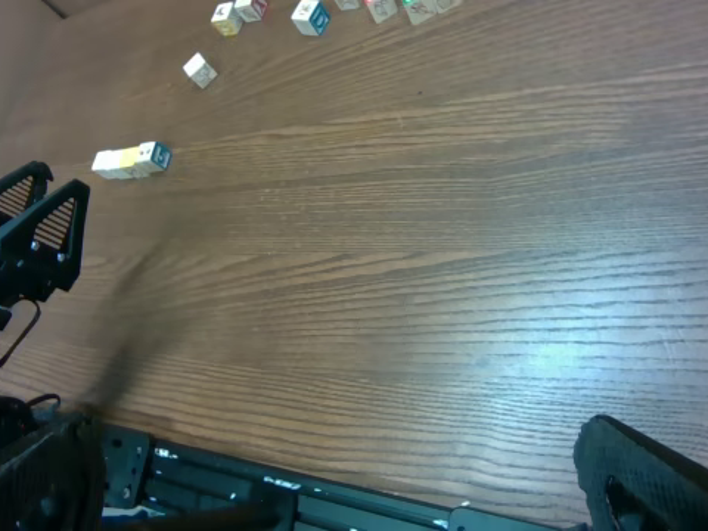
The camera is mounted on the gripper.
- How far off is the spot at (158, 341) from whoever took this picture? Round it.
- Approximately 55 centimeters.
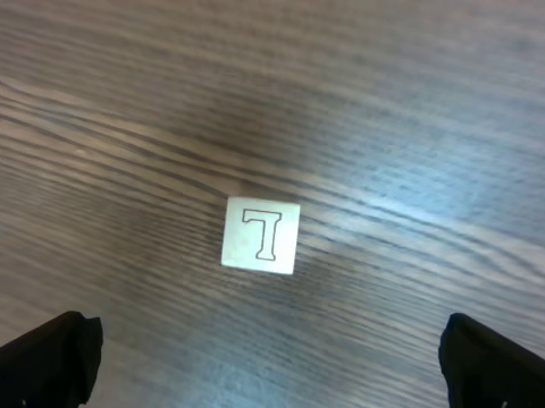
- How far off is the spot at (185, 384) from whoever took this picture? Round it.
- Approximately 19 centimeters.
